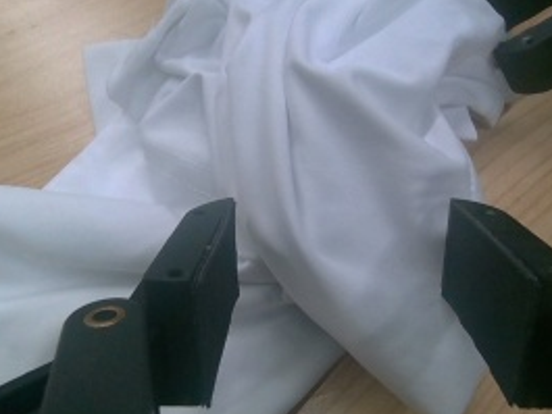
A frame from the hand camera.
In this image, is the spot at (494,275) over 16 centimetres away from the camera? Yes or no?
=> No
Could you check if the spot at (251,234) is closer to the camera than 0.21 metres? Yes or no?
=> Yes
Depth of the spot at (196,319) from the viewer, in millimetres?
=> 71 millimetres or so.
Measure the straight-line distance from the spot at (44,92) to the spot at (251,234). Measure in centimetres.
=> Close to 14.3 centimetres.
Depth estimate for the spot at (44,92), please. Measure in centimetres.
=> I'd say 19.2 centimetres.
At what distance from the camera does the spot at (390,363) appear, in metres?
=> Roughly 0.089 metres from the viewpoint.
